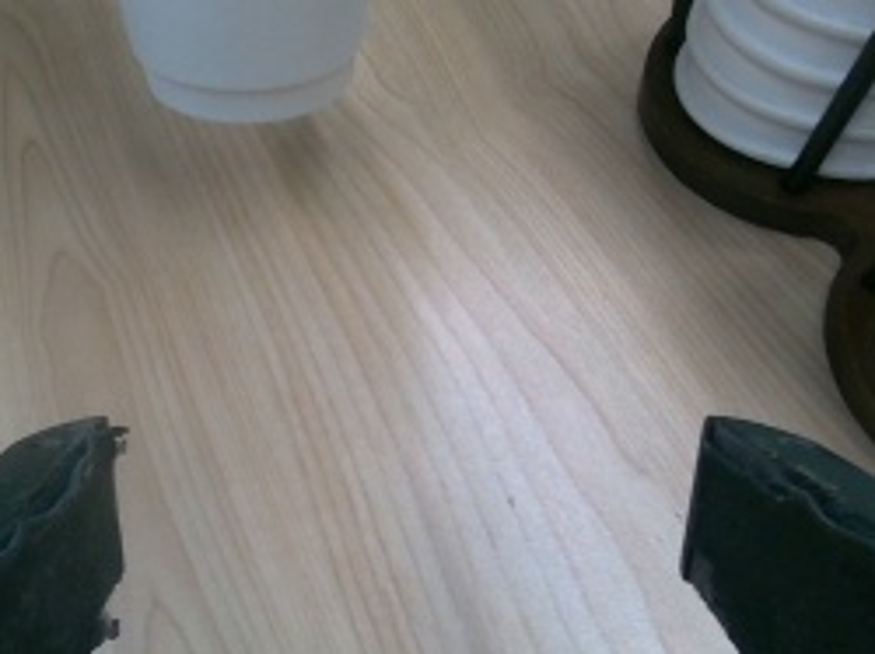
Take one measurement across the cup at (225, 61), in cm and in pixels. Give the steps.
Physical size ≈ 5.9 cm
Edges: (141, 61), (351, 61)
Size in the image = 351 − 141 = 210 px
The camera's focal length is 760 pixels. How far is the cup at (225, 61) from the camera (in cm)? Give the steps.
Depth = focal length × physical size ÷ size in the image = 760 × 5.9 ÷ 210 = 21.4 cm
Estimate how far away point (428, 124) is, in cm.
25.9
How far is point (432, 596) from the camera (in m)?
0.19
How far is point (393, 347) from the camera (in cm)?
22.0
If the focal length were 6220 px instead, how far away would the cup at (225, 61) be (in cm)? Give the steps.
Depth = focal length × physical size ÷ size in the image = 6220 × 5.9 ÷ 210 = 174.8 cm
